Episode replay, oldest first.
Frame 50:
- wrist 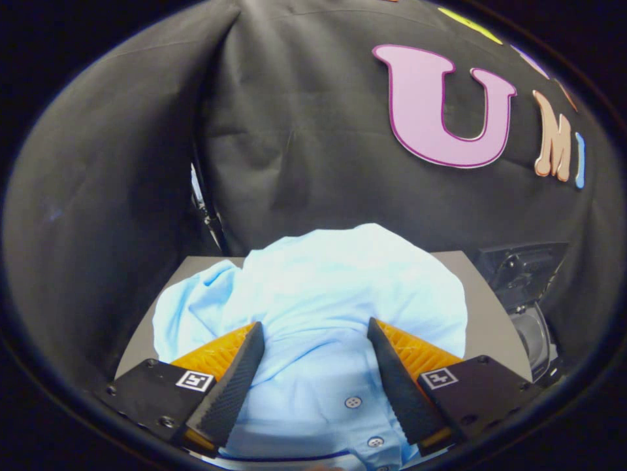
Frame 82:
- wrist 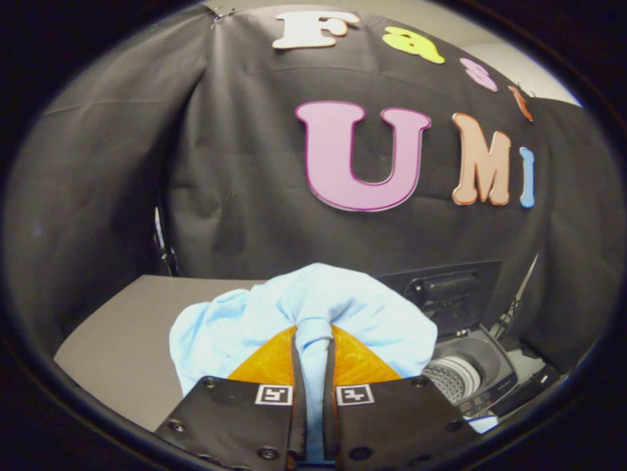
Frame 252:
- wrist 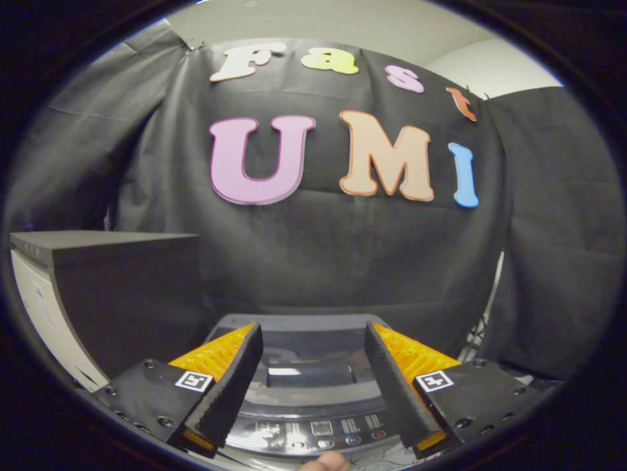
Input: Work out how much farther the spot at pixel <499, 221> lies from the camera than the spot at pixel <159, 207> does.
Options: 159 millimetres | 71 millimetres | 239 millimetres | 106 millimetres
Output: 159 millimetres
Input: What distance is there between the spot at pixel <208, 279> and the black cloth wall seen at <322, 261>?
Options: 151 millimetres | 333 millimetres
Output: 333 millimetres
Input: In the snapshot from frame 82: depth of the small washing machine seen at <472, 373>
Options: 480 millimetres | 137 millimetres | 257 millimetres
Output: 257 millimetres
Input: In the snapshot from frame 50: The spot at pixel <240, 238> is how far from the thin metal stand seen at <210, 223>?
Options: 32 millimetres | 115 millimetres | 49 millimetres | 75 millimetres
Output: 75 millimetres
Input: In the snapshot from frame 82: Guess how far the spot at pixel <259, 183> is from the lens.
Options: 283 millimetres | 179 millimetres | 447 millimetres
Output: 447 millimetres
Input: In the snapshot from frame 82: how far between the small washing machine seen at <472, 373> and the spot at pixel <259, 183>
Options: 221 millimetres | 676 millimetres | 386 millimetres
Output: 676 millimetres
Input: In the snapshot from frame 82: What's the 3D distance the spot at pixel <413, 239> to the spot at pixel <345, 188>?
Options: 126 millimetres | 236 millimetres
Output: 236 millimetres
